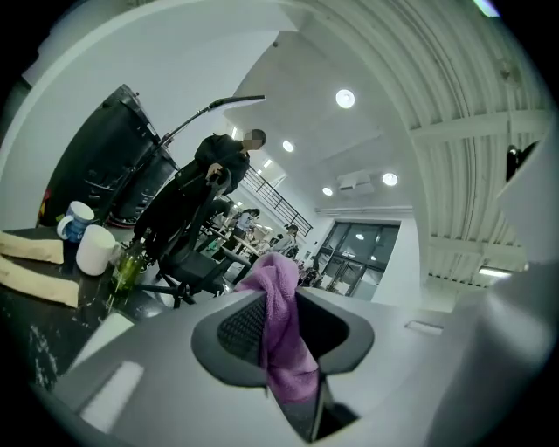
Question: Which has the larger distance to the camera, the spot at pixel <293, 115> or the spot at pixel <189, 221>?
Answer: the spot at pixel <293, 115>

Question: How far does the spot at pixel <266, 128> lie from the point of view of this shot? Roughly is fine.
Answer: 5.0 m

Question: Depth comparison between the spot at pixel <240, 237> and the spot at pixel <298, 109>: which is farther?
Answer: the spot at pixel <298, 109>

